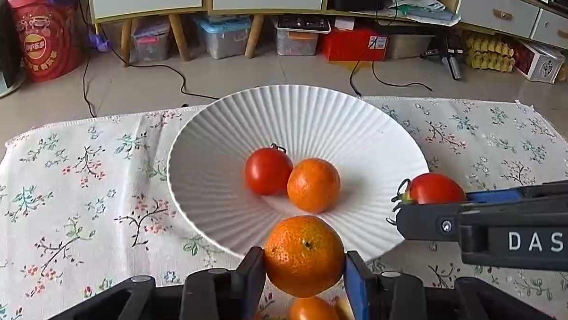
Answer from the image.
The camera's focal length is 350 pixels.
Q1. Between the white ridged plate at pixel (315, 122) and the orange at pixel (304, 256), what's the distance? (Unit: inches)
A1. approx. 8.5 in

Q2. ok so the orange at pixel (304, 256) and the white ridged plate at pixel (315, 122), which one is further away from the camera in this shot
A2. the white ridged plate

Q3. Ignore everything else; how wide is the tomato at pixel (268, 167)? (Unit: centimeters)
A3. approx. 3.8 cm

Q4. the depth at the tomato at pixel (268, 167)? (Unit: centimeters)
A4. approx. 27.2 cm

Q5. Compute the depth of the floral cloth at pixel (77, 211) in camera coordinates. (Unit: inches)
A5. approx. 10.2 in

